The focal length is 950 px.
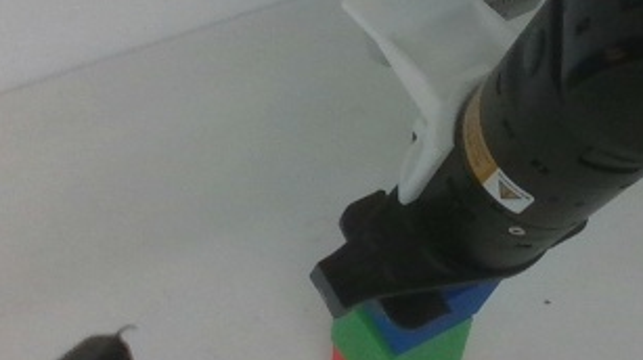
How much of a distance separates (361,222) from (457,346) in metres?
0.13

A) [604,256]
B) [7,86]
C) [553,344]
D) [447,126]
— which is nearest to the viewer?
[447,126]

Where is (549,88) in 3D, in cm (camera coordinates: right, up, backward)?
(5.8, 2.3, -23.8)

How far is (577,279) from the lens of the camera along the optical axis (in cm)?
58.0

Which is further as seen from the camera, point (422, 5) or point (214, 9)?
point (214, 9)

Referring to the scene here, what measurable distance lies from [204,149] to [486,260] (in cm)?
35.6

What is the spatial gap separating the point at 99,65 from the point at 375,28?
1.375 ft

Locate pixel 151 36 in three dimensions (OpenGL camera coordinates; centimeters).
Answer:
(-12.7, 10.8, -72.8)

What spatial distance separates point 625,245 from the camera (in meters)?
0.60

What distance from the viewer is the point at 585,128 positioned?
22.7 centimetres

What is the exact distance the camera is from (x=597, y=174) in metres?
0.25

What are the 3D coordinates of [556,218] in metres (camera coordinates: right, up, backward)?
(0.072, -0.012, -0.287)

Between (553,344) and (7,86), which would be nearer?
(553,344)

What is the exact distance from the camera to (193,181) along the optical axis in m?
0.64

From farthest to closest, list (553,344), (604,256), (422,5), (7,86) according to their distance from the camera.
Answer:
(7,86)
(604,256)
(553,344)
(422,5)

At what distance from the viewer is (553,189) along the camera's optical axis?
269 mm

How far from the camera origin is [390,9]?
1.107 feet

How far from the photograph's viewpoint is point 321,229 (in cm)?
61.1

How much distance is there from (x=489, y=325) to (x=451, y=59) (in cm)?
27.9

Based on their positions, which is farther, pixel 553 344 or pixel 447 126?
pixel 553 344

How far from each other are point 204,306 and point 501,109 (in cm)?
34.4

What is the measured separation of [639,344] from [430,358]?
0.16 m

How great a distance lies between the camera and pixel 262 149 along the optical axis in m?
0.66
